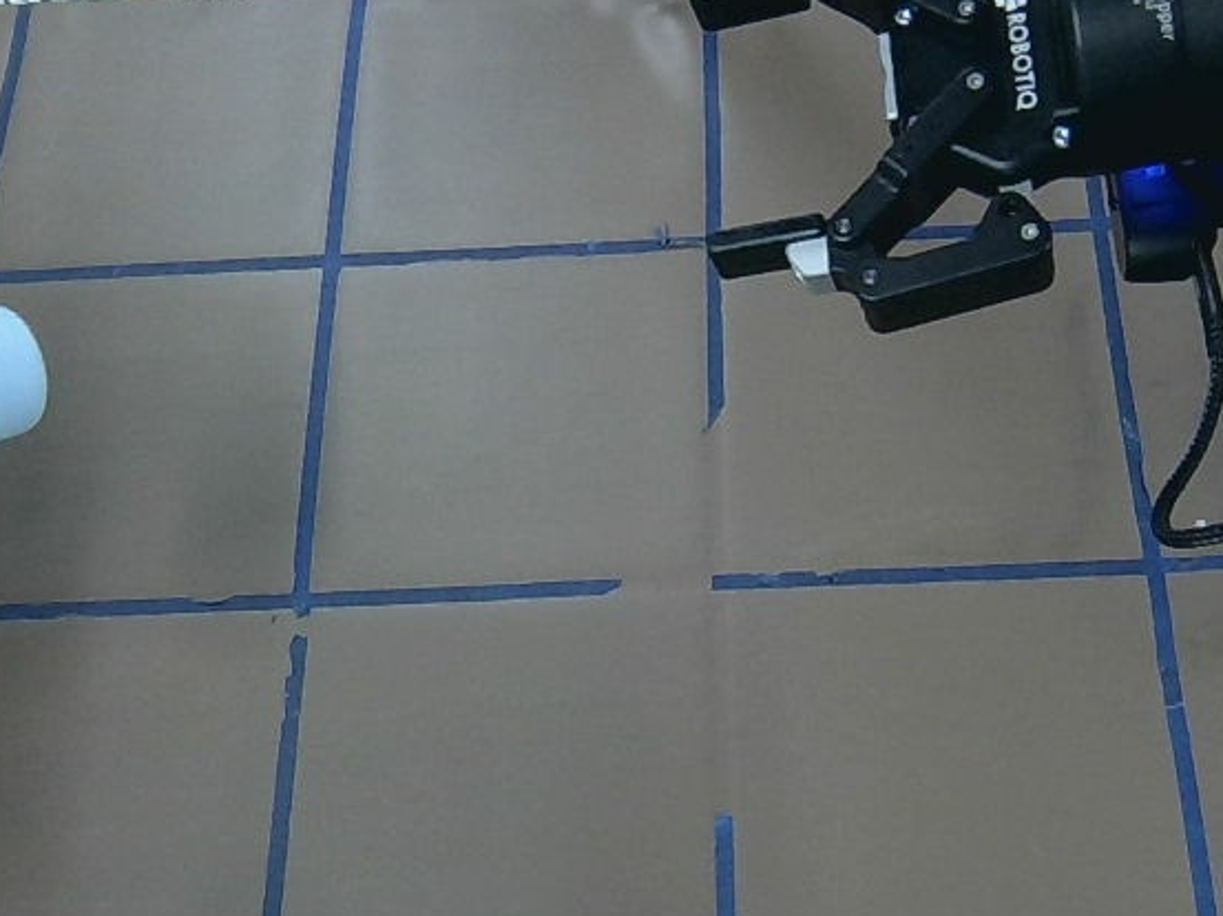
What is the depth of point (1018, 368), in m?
0.934
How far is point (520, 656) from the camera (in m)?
0.870
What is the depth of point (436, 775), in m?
0.843
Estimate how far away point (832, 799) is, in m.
0.830
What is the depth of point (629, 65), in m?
1.044
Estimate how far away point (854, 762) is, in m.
0.833
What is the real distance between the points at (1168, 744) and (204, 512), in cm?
56.9
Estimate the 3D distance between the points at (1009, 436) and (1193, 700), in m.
0.187
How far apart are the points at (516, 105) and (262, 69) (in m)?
0.180
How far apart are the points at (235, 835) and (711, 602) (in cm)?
29.0
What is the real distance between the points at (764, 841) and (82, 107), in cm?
69.0
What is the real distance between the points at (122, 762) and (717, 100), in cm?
56.6
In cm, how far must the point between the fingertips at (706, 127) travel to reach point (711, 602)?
40.3
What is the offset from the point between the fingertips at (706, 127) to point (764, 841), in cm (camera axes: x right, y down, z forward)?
3.5, 28.1, 31.5
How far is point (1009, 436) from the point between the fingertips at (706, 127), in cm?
45.0
